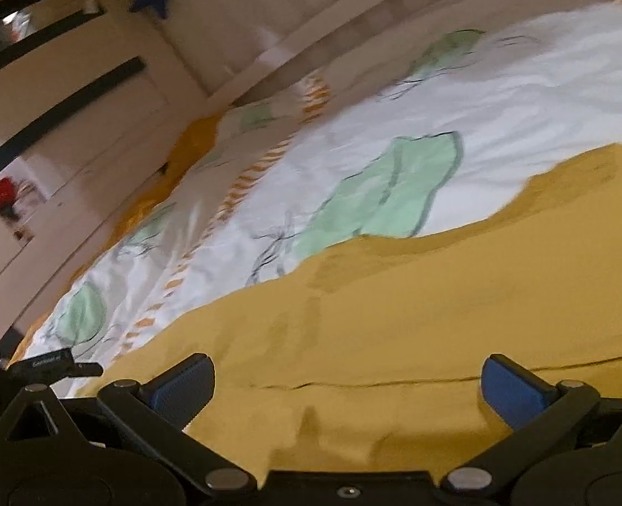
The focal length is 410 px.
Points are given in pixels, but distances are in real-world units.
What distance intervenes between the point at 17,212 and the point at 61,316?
1.470ft

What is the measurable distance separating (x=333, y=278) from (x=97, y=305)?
0.568 m

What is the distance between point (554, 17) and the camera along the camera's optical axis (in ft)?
1.647

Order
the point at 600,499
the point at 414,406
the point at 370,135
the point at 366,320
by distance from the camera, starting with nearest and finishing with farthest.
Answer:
the point at 600,499 → the point at 414,406 → the point at 366,320 → the point at 370,135

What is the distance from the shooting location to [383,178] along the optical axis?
462mm

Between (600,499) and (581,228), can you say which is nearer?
(600,499)

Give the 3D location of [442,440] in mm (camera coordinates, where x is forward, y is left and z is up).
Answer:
(158, -56, -81)

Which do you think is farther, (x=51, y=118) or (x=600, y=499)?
(x=51, y=118)

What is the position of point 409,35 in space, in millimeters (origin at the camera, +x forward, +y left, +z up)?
(876, -227, 528)

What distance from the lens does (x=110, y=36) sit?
3.658ft

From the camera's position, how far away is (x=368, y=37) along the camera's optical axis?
100.6cm

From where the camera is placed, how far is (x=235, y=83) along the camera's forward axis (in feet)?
4.084

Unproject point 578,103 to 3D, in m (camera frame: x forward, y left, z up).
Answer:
(0.283, -0.227, 0.132)

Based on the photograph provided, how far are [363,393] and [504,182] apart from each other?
0.596 ft

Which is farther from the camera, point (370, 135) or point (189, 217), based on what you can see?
point (189, 217)

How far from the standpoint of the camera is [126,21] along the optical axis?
3.798ft

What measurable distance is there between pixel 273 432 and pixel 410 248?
0.162m

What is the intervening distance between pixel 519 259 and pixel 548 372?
78mm

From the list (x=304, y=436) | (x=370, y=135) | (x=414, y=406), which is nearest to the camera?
(x=414, y=406)

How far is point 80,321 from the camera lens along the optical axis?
685mm

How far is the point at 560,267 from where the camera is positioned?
0.182 meters

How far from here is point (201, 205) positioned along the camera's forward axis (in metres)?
0.847

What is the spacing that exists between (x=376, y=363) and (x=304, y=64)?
1098 mm
